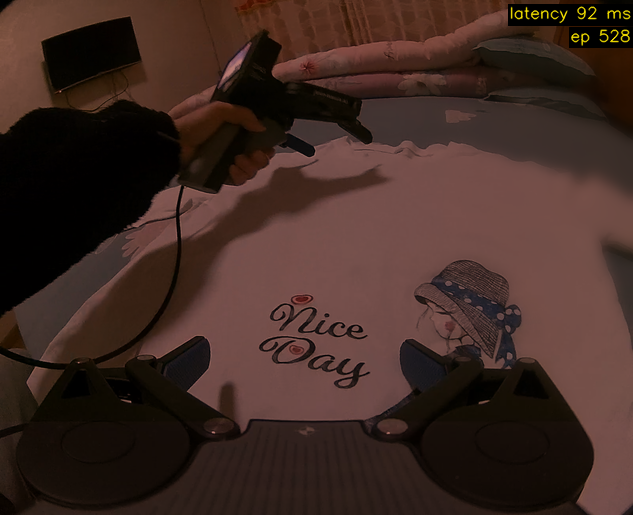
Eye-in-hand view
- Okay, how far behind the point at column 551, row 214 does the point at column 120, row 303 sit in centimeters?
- ~5.5 cm
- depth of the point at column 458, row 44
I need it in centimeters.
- ~60.1 cm
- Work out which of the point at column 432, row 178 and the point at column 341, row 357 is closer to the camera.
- The point at column 341, row 357
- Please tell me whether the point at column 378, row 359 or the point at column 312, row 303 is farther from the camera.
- The point at column 312, row 303
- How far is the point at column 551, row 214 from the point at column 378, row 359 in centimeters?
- ~20.9 cm
